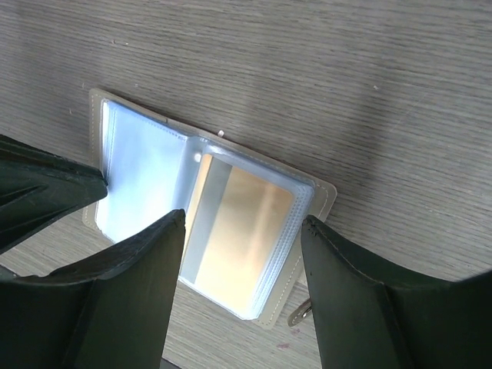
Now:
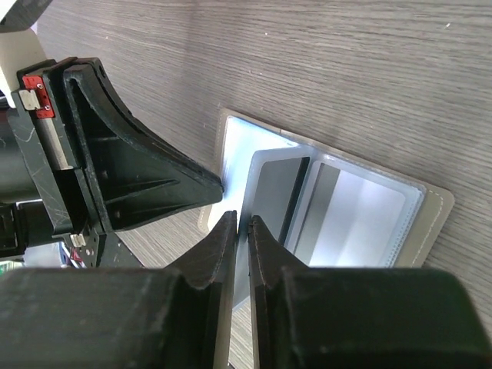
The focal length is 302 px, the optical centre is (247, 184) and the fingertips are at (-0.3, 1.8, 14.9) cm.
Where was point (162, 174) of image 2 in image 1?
[21, 183]
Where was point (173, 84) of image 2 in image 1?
[13, 61]
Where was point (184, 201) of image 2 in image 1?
[60, 206]
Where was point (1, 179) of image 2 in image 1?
out of view
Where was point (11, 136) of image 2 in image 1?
out of view
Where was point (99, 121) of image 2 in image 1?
out of view
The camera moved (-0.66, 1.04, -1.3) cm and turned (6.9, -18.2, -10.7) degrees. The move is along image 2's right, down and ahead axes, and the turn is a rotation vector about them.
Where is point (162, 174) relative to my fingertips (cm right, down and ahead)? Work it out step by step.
Match in image 1: (21, 183)
Lens distortion: small
Without the rotation = (21, 183) rotated by (-6.9, 18.2, 10.7) degrees = (145, 189)
Parallax in x = 145 − 162 = -17 px
Pixels from centre = 145 − 247 = -102 px
Depth = (focal length × move right − pixels from centre × move ahead) ÷ parallax = (302 × (-0.66) − (-102) × (-1.3)) ÷ (-17) = (-199.32 − 132.6) ÷ (-17) = -331.92 ÷ (-17) = 19.5 cm
Right of the camera = (x − centre x) × depth ÷ focal length = (162 − 247) × 19.5 ÷ 302 = -5.5 cm
Down from the camera = (y − centre y) × depth ÷ focal length = (174 − 184) × 19.5 ÷ 302 = -0.6 cm
From the fingertips = (right, down, depth) − fingertips = (-5.5, -0.6, 19.5) − (-0.3, 1.8, 14.9) = (-5.2, -2.4, 4.6) cm
Between the fingers? no
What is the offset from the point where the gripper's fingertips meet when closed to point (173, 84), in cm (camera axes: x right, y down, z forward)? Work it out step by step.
Match in image 1: (13, 61)
Lens distortion: small, but there's too little parallax to triangulate reliably
Depth by eye ≈ 27.1 cm
Right of the camera = (x − centre x) × depth ÷ focal length = (173 − 247) × 27.1 ÷ 302 = -6.6 cm
Down from the camera = (y − centre y) × depth ÷ focal length = (84 − 184) × 27.1 ÷ 302 = -9.0 cm
From the fingertips = (right, down, depth) − fingertips = (-6.6, -9.0, 27.1) − (-0.3, 1.8, 14.9) = (-6.3, -10.8, 12.2) cm
Between the fingers? no
